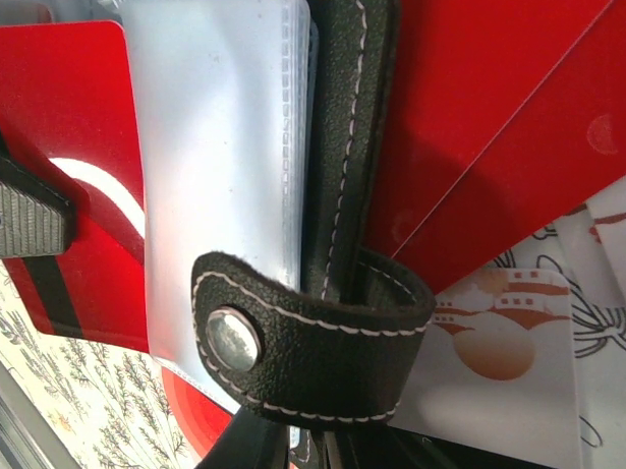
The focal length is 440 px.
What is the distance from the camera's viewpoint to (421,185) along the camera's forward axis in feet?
0.227

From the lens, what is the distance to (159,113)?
8.4 centimetres

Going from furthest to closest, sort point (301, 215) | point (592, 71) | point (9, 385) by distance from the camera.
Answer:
point (9, 385) > point (301, 215) > point (592, 71)

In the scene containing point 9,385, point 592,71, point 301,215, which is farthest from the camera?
point 9,385

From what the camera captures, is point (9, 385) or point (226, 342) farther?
point (9, 385)

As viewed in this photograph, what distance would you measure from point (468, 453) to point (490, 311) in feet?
0.098

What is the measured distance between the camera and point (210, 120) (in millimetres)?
77

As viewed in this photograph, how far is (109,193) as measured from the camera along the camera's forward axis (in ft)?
0.338

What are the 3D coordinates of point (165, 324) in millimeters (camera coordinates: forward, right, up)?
(109, -37, -23)

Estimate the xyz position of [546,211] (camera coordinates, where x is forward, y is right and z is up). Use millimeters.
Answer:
(60, 32, 3)

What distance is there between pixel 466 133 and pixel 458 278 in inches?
0.90

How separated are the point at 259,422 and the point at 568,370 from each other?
0.048 m

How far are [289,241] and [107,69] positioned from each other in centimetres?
5.5

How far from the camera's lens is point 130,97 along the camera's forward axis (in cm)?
9.1

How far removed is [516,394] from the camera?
7.2 cm

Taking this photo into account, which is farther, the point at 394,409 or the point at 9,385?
the point at 9,385

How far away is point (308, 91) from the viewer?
0.067 m

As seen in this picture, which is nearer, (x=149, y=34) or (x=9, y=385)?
(x=149, y=34)

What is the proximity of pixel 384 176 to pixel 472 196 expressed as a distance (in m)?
0.014

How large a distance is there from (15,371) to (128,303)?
186mm

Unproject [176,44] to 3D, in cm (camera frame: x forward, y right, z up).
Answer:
(7.6, -2.4, 3.3)

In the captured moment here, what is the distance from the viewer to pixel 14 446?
0.285m

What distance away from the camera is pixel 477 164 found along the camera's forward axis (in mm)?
63
